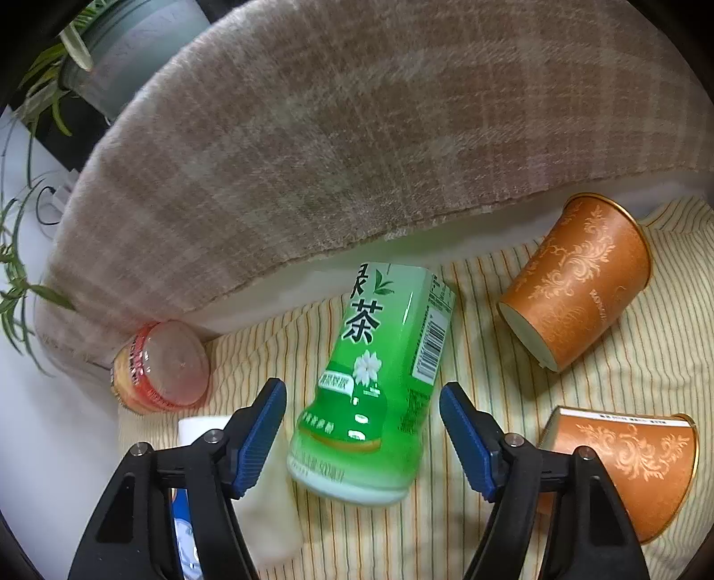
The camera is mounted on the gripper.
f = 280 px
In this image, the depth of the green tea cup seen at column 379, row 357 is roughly 11.1 centimeters.
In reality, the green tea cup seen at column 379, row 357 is 5.0 centimeters wide.
